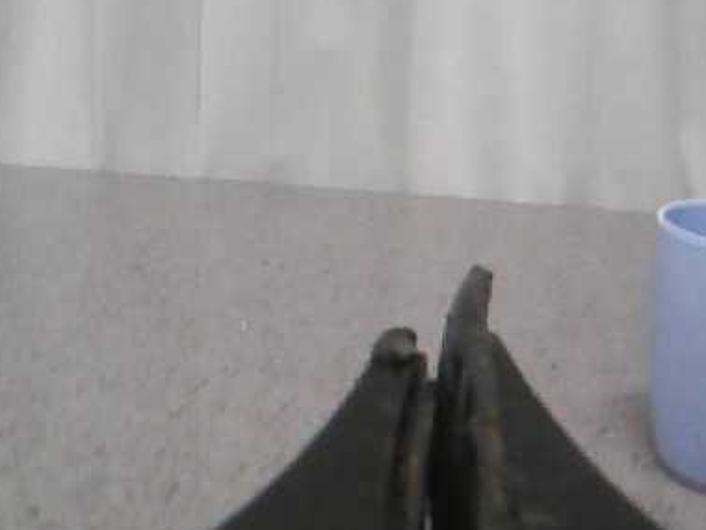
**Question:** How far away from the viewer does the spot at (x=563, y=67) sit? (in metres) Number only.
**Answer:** 0.752

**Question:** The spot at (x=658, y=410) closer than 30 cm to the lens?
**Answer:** No

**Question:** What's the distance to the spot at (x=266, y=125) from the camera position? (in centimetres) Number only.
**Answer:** 79.6

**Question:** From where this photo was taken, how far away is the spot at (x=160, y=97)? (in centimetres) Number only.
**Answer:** 79.7

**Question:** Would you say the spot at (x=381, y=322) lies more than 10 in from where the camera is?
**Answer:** Yes

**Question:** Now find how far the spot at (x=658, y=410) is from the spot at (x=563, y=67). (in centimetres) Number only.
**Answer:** 43.1

